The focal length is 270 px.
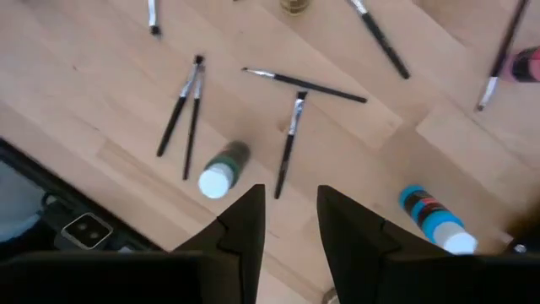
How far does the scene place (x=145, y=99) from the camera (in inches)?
12.90

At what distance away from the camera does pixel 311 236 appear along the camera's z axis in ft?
1.165

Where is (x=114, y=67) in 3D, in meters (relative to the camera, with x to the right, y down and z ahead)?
(-0.182, -0.098, 0.321)

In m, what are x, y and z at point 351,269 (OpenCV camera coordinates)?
(0.023, 0.033, 0.074)

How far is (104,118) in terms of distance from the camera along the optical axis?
0.339 m

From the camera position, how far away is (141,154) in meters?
0.347

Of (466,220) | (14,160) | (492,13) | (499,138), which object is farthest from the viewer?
(14,160)

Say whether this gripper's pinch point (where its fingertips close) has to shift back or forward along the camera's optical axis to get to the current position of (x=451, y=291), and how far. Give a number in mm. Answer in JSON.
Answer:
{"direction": "back", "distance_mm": 69}

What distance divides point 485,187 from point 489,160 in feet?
0.108

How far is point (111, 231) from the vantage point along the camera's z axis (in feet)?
1.178

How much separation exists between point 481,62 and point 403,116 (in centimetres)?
9.2

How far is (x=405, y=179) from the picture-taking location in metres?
0.324

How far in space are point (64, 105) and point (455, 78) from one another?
1.502 ft

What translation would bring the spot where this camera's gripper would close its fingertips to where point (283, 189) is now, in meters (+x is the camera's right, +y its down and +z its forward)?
(0.007, 0.031, 0.233)

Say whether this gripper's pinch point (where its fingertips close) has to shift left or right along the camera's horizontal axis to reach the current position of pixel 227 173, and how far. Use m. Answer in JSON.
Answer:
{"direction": "left", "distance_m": 0.047}

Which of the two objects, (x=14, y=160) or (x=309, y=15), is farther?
(x=14, y=160)

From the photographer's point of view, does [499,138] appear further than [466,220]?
No

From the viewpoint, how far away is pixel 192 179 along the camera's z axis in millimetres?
350

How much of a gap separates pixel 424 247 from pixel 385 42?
0.274 meters

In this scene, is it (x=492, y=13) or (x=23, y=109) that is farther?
(x=23, y=109)

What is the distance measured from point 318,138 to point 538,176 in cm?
25.2

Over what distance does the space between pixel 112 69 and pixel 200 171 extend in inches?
6.26

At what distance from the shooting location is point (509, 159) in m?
0.306

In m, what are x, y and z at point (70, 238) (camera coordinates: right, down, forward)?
(-0.236, 0.105, 0.323)

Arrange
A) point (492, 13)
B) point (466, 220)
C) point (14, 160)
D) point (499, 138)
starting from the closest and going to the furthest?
point (492, 13)
point (499, 138)
point (466, 220)
point (14, 160)

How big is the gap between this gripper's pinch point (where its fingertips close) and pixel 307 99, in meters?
0.217

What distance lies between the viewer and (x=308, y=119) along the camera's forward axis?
12.45 inches
